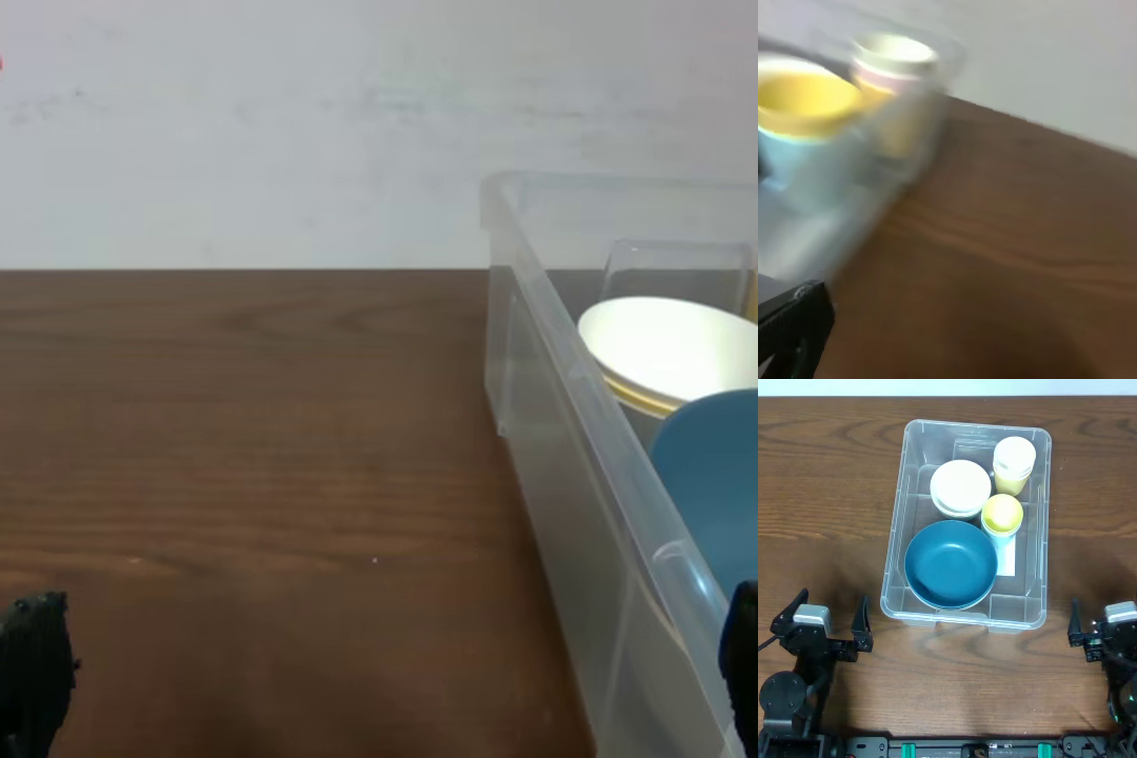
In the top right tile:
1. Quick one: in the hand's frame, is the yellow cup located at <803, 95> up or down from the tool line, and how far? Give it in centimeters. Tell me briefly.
Estimate: 2.8 centimeters up.
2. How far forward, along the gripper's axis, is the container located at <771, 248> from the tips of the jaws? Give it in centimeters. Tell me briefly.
14.5 centimeters along the approach axis.
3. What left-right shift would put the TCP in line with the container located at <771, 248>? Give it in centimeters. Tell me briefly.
Roughly 16.8 centimeters left.
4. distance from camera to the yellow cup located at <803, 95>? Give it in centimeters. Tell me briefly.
26.1 centimeters.
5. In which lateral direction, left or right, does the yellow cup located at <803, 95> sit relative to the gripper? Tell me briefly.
Left, no doubt.
